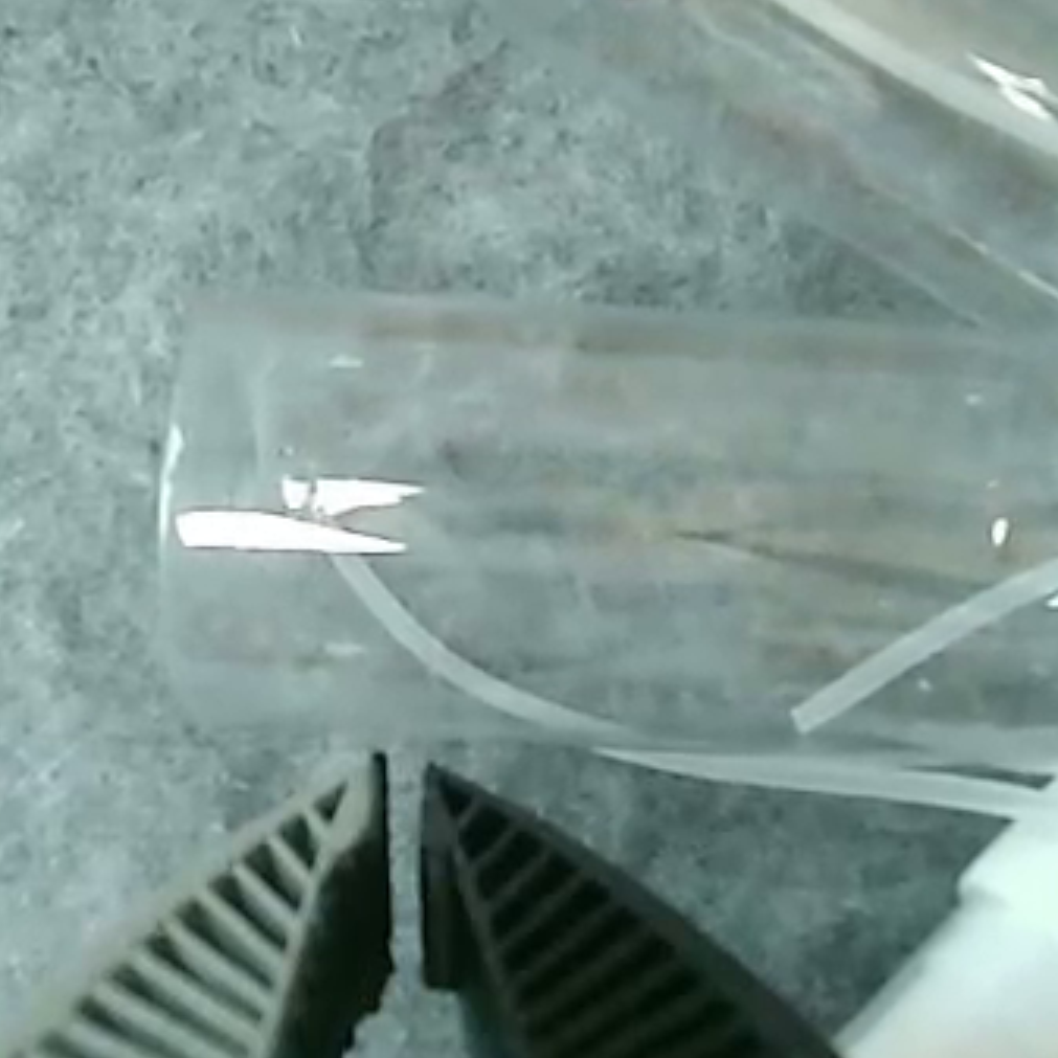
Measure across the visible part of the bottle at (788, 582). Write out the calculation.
Physical span ≈ 4.8 cm
Opposite edges: (781, 748), (800, 324)
Span in the image = √((800 - 781)² + (748 - 324)²) = 424 px
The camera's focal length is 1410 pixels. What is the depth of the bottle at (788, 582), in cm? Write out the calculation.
Distance = focal length · physical span / span in the image = 1410 · 4.8 / 424 = 16.0 cm
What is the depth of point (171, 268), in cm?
17.2
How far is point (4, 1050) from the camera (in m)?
0.096
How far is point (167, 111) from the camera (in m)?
0.176
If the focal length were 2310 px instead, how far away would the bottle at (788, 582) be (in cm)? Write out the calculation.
Distance = focal length · physical span / span in the image = 2310 · 4.8 / 424 = 26.2 cm
